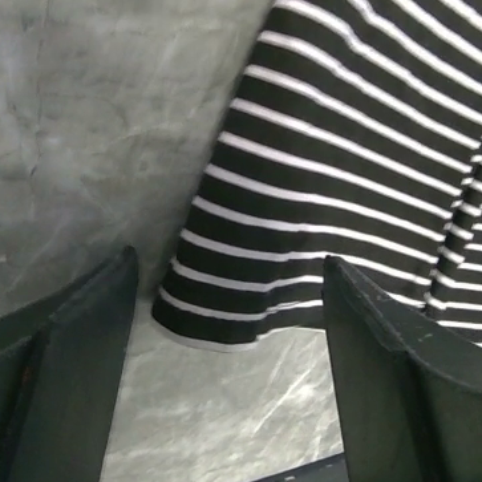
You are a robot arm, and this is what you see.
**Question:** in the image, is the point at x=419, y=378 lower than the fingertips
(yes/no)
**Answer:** Yes

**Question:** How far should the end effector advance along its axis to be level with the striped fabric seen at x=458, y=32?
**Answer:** 3.0 inches

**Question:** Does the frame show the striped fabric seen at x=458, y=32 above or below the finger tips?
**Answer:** Above

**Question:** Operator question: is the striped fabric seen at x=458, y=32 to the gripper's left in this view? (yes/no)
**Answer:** No

